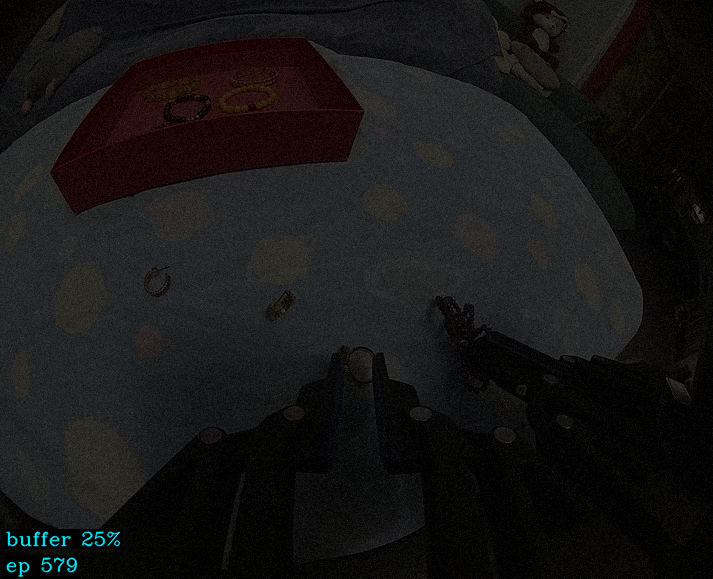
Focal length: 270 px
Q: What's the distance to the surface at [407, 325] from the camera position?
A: Roughly 6.2 inches
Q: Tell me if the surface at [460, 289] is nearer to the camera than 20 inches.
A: Yes
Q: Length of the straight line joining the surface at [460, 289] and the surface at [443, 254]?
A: Roughly 1.1 inches
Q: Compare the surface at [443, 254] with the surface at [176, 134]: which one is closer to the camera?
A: The surface at [176, 134]
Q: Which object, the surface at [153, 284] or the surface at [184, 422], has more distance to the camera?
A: The surface at [153, 284]
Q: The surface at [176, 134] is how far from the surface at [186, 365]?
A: Roughly 5.5 inches
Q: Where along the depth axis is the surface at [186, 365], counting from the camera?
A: Roughly 4.6 inches
